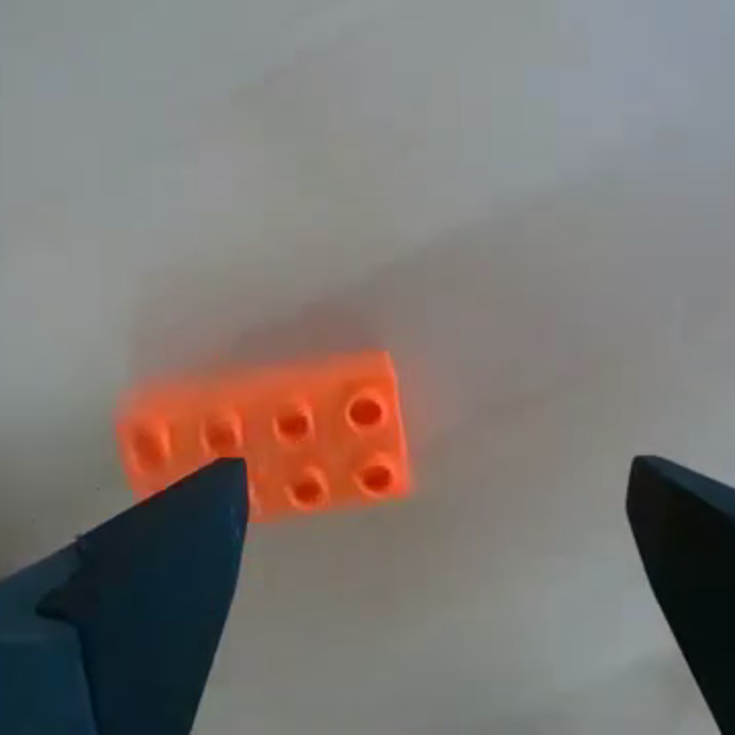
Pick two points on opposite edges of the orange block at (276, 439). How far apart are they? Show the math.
Real size ≈ 6.4 cm
Edges: (125, 465), (403, 418)
Size in pixels = sqrt((403 - 125)^2 + (465 - 418)^2) = 282 px
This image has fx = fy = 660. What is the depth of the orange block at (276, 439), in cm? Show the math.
Depth = focal length * real size / size in pixels = 660 * 6.4 / 282 = 15.0 cm
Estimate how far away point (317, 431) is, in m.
0.153
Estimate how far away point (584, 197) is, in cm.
15.9
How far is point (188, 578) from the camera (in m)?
0.081
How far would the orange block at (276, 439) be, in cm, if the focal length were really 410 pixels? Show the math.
Depth = focal length * real size / size in pixels = 410 * 6.4 / 282 = 9.3 cm
